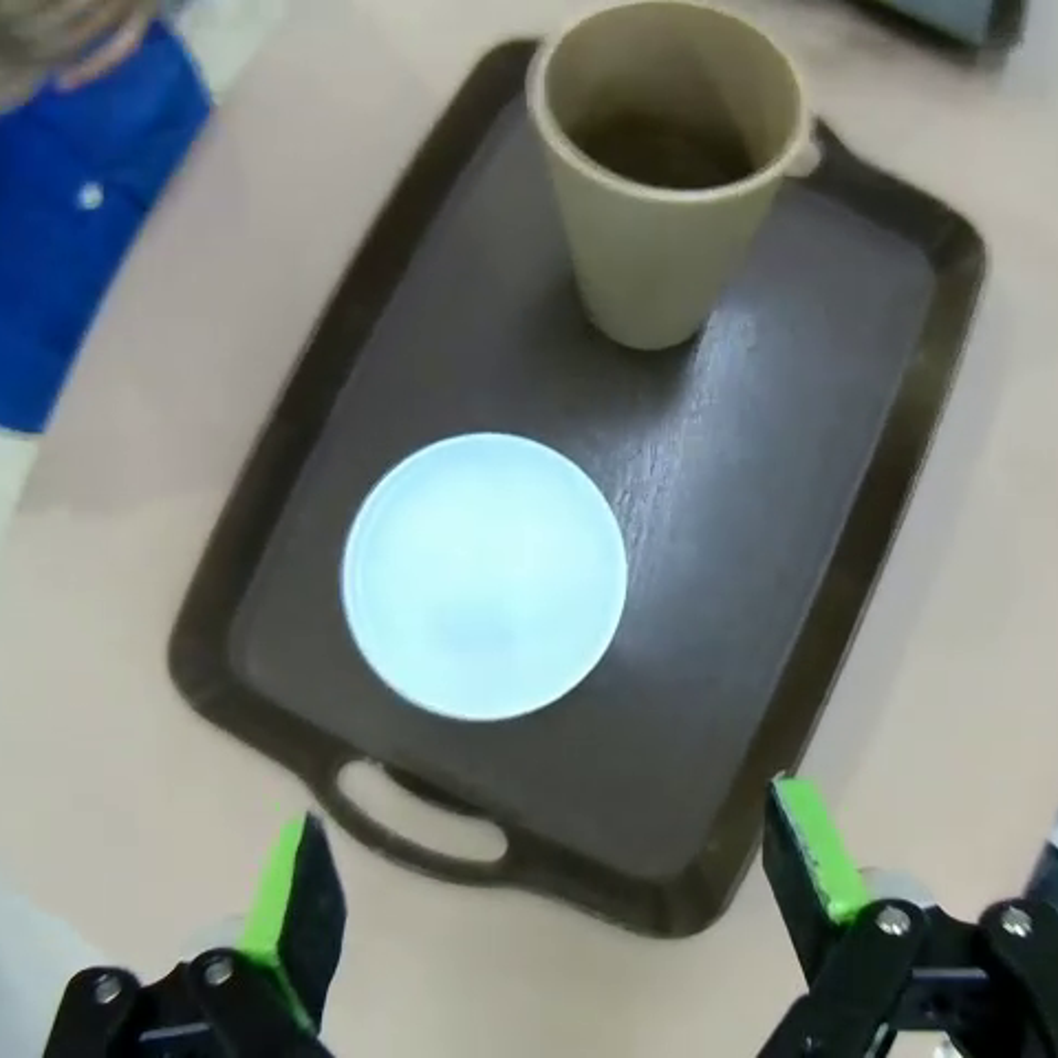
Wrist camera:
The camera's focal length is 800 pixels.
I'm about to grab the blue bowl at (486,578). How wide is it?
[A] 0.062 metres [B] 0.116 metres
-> B
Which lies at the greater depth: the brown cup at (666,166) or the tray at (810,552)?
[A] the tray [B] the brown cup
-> A
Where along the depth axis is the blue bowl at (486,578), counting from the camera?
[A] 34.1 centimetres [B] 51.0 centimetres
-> A
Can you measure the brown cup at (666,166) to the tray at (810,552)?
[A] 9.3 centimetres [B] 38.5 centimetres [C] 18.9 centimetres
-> C
